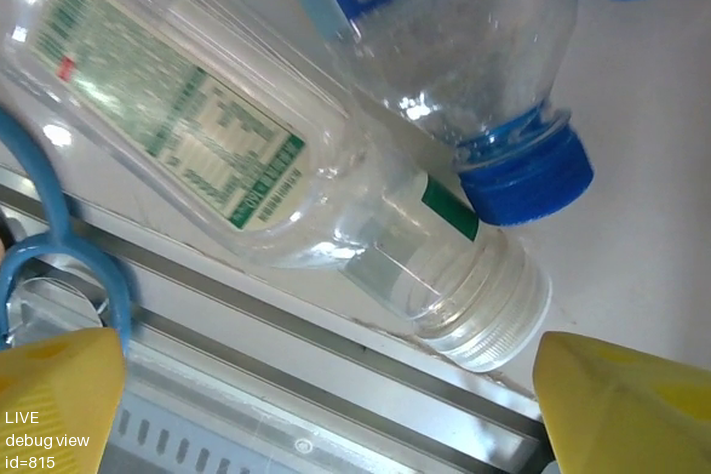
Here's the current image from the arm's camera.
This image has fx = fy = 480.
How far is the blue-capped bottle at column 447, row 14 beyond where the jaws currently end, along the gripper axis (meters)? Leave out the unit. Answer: 0.036
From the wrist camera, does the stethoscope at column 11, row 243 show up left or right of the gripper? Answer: left
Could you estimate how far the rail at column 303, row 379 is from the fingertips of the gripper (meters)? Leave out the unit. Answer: 0.120
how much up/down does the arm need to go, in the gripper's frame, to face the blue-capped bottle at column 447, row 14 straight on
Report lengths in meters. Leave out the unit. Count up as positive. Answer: 0.059
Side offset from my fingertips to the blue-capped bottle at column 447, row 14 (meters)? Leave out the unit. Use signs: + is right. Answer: 0.024
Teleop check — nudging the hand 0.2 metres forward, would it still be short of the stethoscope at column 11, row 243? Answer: no
